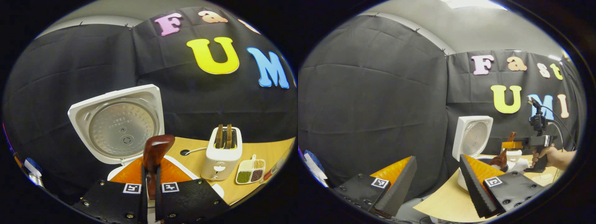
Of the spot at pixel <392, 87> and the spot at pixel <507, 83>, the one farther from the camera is the spot at pixel <507, 83>.
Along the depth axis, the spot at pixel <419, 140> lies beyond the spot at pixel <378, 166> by 362 millimeters.
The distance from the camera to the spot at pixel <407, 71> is 694 millimeters.
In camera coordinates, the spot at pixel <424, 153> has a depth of 838 millimeters.
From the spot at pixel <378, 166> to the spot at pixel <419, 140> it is 437 millimeters.
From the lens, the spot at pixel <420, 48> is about 814 millimeters away.
